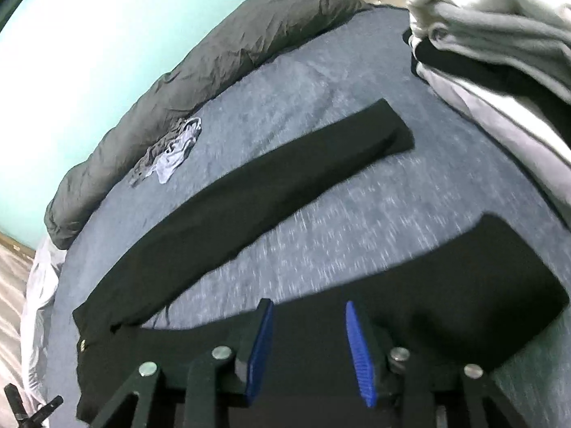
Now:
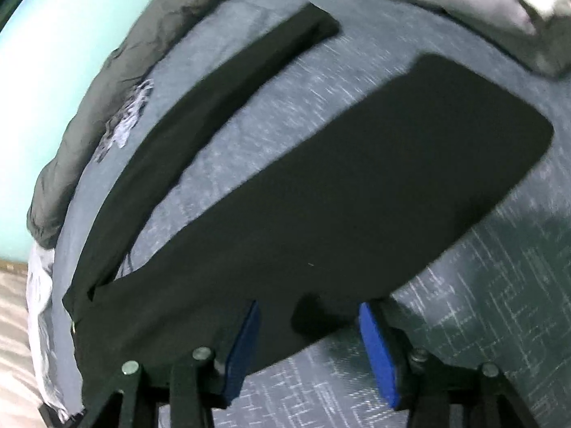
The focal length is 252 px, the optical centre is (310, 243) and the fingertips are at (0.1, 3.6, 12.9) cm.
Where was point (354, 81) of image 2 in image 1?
[426, 216]
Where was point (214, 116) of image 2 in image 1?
[282, 206]
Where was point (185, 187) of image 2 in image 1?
[244, 267]
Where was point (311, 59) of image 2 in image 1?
[385, 175]
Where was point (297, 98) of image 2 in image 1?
[370, 217]
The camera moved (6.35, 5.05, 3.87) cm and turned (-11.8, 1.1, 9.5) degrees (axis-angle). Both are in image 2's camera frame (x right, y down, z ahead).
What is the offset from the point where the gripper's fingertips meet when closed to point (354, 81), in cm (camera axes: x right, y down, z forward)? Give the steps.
Match in image 1: (426, 216)
Lens distortion: too large to triangulate
Depth by eye ≈ 18.5 cm
Right of the camera ≈ 3.9 cm
Down from the camera ≈ -14.3 cm
Offset = (right, down, depth) - fingertips = (3.9, -14.3, 18.5) - (0.1, 3.6, 12.9) = (3.8, -17.9, 5.6) cm
If I closed now, would that point be between the fingertips? no
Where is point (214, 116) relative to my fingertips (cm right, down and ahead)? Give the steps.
Match in image 1: (282, 206)
Lens distortion: too large to triangulate
Depth by eye ≈ 26.5 cm
Right of the camera ≈ -11.8 cm
Down from the camera ≈ -15.7 cm
Offset = (right, down, depth) - fingertips = (-11.8, -15.7, 26.5) - (0.1, 3.6, 12.9) = (-11.9, -19.3, 13.6) cm
If I closed now, would that point be between the fingertips? no
